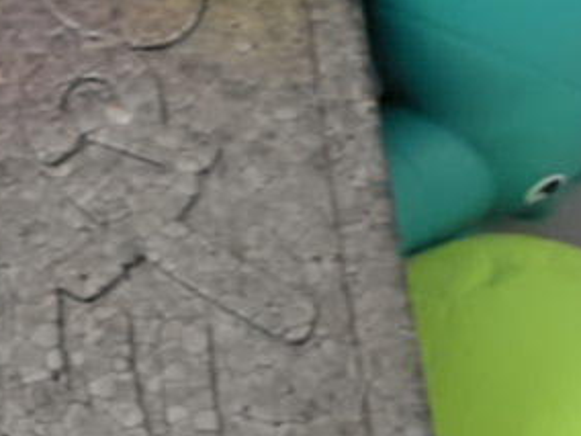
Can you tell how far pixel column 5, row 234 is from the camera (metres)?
roughly 0.112 m

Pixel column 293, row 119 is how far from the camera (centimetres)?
roughly 11.7 cm

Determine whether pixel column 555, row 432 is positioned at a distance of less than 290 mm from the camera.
yes

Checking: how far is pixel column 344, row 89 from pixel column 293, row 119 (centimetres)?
roughly 0.7 cm

